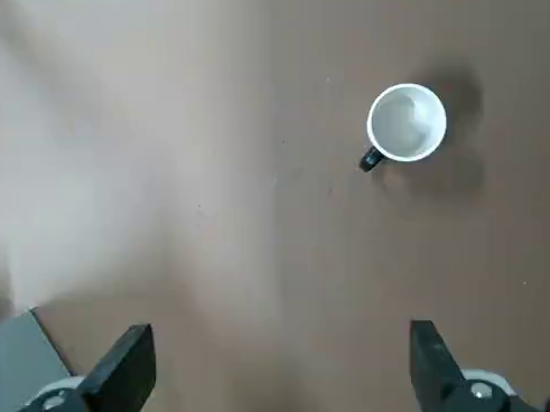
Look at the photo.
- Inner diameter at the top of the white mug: 3.5 in
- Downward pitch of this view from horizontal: 79 deg
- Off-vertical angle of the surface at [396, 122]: 82 deg
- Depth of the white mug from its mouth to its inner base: 3.1 in
